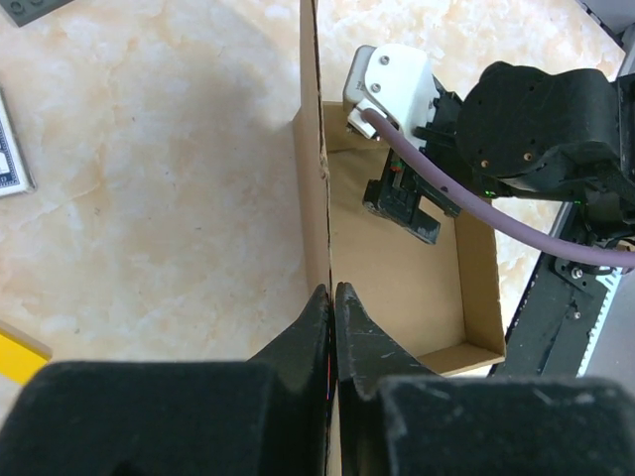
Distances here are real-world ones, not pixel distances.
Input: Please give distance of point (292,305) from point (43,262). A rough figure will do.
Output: Approx. 215 mm.
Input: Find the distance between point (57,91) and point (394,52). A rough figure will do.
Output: Approx. 286 mm.
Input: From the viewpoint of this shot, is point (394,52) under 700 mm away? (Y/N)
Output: Y.
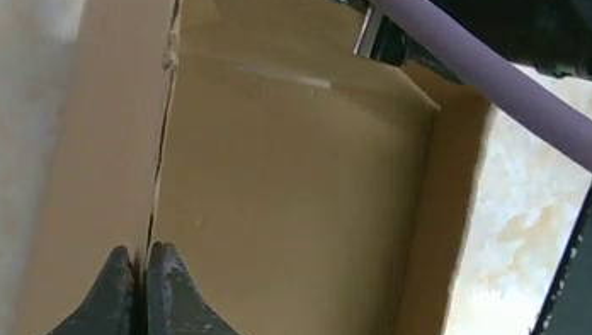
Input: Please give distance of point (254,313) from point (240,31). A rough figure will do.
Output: Approx. 164 mm.
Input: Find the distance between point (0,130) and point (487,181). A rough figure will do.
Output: Approx. 321 mm.
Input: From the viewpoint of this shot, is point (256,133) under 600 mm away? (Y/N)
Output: Y.
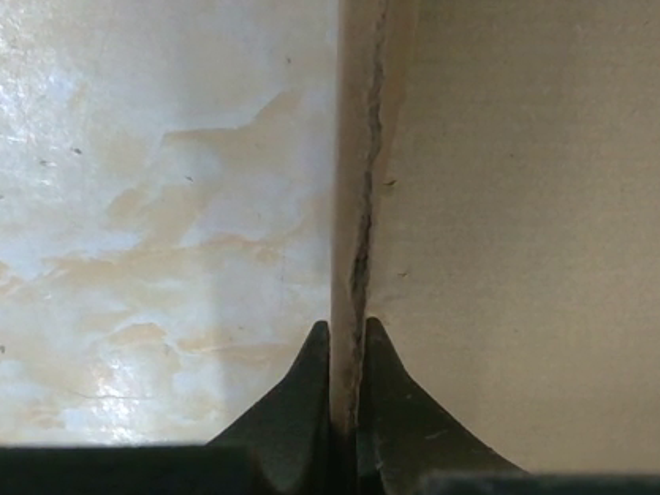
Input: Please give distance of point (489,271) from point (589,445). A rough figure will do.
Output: Approx. 71 mm.
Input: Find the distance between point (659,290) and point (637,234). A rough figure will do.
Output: Approx. 18 mm.
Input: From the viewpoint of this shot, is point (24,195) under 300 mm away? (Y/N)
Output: Y.
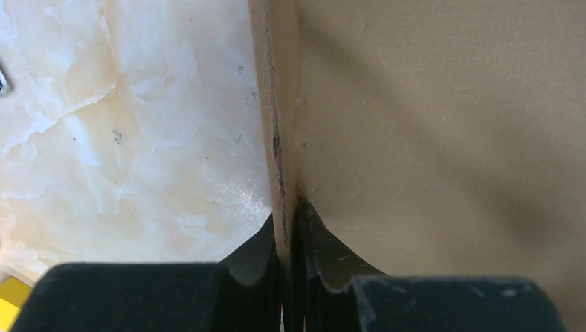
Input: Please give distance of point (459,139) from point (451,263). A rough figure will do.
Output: Approx. 65 mm.
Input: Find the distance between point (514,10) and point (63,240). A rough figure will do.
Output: Approx. 231 mm.
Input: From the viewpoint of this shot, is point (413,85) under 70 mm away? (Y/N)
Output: N.
